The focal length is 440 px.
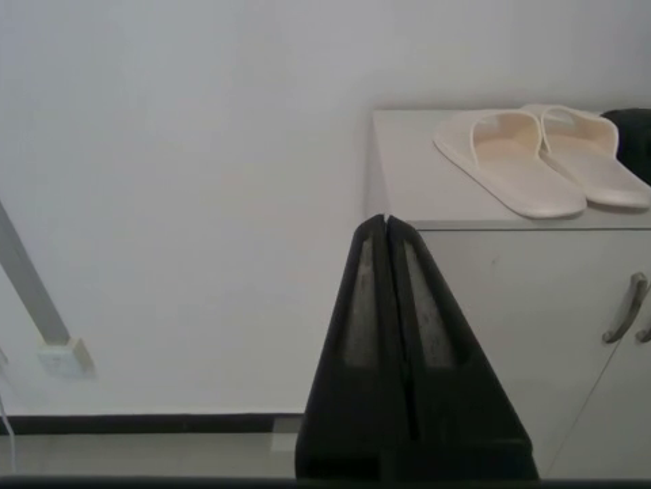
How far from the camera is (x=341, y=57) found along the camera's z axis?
519mm

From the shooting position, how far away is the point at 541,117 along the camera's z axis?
0.401m

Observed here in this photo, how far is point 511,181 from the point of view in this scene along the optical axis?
35.6 centimetres

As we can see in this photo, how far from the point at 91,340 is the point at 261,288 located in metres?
0.321

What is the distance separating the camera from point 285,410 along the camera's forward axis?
89.6 cm

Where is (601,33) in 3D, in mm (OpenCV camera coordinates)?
(333, -255, 509)

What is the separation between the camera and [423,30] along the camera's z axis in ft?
1.654

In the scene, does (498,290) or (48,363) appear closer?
(498,290)

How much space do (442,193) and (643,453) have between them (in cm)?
49.3

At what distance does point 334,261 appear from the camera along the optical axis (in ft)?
2.217

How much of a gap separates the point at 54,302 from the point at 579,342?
750mm

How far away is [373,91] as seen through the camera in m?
0.541

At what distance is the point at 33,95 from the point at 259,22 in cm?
28.6

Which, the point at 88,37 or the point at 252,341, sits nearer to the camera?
the point at 88,37

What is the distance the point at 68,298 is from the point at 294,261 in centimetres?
37.0

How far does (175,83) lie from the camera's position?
20.96 inches

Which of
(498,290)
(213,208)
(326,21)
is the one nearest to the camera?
(498,290)

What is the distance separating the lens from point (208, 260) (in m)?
0.678

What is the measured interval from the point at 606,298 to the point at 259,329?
1.756 ft

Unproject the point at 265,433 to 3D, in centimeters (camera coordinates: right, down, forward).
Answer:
(-12.5, 39.3, 91.2)

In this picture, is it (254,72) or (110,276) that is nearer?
(254,72)

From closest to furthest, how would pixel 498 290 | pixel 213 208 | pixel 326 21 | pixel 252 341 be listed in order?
pixel 498 290
pixel 326 21
pixel 213 208
pixel 252 341

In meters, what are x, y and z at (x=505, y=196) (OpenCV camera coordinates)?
(0.146, -0.039, 0.349)
